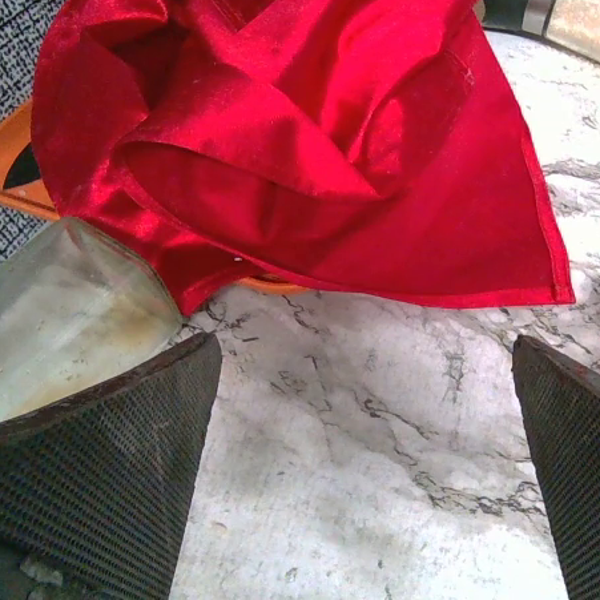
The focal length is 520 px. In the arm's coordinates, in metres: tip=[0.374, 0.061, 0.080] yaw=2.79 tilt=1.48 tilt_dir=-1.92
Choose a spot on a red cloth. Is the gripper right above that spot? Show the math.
Red cloth: pixel (311, 121)
Spot straight below the gripper: (348, 433)
Offset right in the image ~ -0.017 m
Offset up in the image ~ 0.114 m
Image right, in the arm's axes = (cos(yaw), sin(yaw)) = (cos(2.79), sin(2.79)) = (-0.939, 0.344)
Image up, in the arm's axes = (-sin(yaw), cos(yaw)) = (-0.344, -0.939)
Move = offset right * image right + offset up * image up = -0.017 * (-0.939, 0.344) + 0.114 * (-0.344, -0.939) = (-0.023, -0.113) m
New position = tip + move = (0.374, 0.061) + (-0.023, -0.113) = (0.351, -0.052) m
Length of the move = sqrt((-0.023)**2 + (-0.113)**2) = 0.115 m
Lined up (within 0.02 m)? 0.115 >= 0.02, so no
